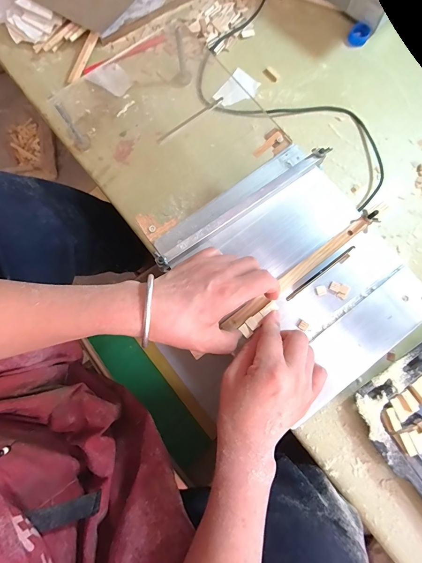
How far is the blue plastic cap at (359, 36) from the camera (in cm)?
52.6
